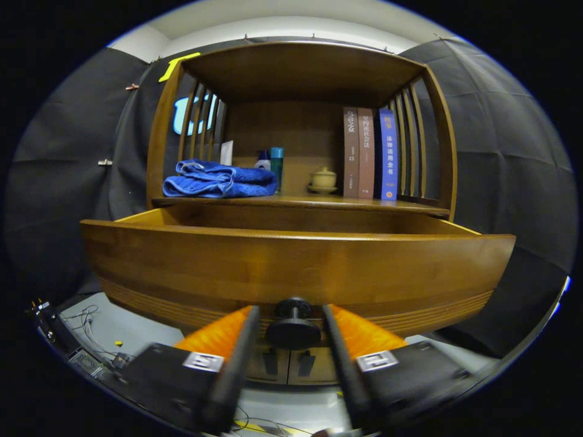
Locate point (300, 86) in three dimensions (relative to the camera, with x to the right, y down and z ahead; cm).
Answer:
(2.6, -44.3, 45.7)

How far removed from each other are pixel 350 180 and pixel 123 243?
1.495 feet

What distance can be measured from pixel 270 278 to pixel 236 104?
69.6 cm

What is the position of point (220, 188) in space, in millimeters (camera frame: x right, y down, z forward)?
(-104, -51, 274)

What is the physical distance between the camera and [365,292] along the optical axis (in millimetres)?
144

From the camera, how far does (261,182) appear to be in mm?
389

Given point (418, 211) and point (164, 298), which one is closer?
point (164, 298)

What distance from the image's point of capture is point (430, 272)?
5.51 inches

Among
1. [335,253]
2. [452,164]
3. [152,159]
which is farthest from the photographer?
[152,159]

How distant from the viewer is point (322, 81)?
418 millimetres

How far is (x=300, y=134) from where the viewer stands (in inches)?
23.11

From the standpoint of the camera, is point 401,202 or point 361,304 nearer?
point 361,304

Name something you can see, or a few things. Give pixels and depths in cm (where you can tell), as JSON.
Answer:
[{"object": "small square patterned marker", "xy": [203, 362]}, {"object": "brown wooden drawer", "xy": [297, 267], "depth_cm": 14.2}]

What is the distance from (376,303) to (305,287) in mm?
66

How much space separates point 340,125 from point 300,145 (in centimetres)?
16.0

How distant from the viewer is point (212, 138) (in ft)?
1.661

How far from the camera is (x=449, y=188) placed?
0.263 metres

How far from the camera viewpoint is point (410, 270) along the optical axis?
140 millimetres
